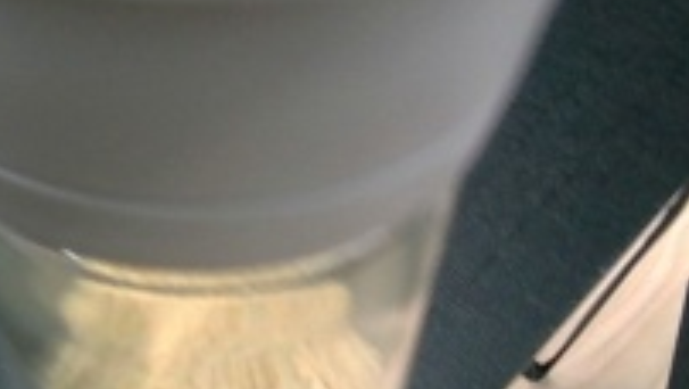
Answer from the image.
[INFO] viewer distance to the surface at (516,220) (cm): 21.4
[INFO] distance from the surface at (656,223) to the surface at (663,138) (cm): 3.5
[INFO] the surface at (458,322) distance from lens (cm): 18.8
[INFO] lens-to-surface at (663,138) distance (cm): 24.5
